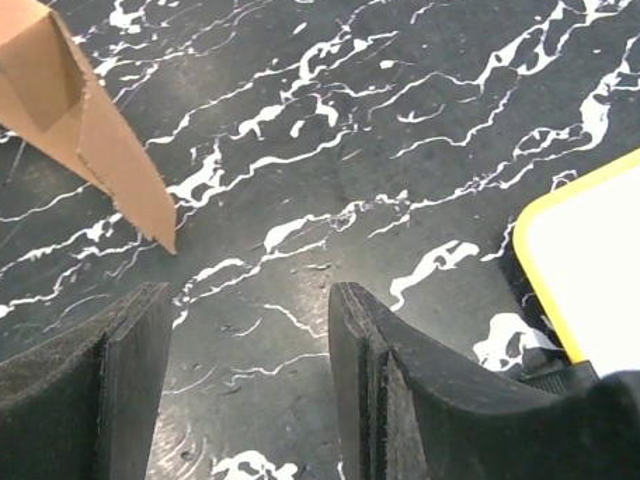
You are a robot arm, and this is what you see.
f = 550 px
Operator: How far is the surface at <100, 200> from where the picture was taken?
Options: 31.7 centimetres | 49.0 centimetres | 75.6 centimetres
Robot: 31.7 centimetres
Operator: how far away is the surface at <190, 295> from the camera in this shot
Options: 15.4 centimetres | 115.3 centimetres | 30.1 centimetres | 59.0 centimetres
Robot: 30.1 centimetres
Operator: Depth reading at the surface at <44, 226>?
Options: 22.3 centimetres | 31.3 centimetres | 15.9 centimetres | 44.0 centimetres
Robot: 31.3 centimetres
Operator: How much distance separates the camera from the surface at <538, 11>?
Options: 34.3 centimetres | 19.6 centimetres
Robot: 34.3 centimetres
